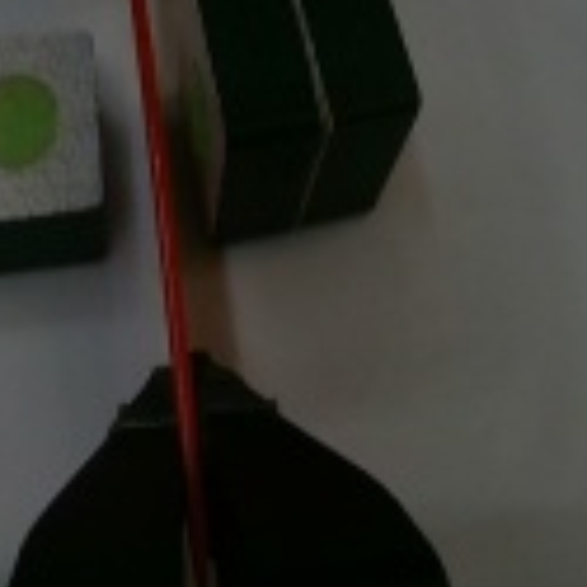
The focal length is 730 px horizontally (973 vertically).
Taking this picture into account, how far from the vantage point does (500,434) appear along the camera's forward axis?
166 millimetres

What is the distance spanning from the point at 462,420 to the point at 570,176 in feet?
0.188

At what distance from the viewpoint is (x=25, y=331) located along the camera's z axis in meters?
0.154

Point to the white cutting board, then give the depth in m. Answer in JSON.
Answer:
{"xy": [532, 387], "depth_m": 0.171}

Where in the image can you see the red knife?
(147, 68)

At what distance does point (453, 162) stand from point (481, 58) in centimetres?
2.6

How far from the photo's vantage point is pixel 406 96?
143 millimetres

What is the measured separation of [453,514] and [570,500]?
0.026 m

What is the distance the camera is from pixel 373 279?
0.172 meters

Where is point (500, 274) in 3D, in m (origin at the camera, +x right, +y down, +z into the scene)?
(0.047, -0.003, 0.178)

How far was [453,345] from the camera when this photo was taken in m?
0.170

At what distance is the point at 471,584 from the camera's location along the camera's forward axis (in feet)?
0.509

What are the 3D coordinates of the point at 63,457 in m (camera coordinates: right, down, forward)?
(-0.048, 0.026, 0.147)

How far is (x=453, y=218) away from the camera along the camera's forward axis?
18.0cm

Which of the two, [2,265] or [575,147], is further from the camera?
[575,147]

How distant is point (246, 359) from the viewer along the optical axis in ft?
0.526
